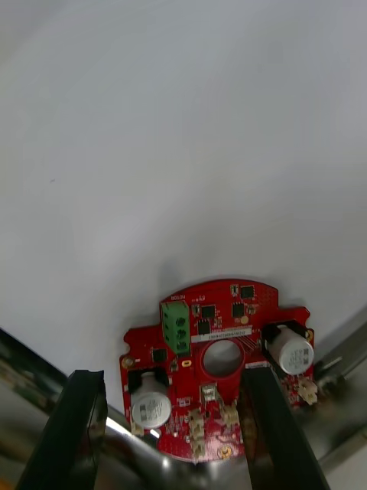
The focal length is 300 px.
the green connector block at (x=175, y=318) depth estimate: 0.12 m
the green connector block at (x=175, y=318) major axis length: 0.02 m
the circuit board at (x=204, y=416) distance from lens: 0.14 m
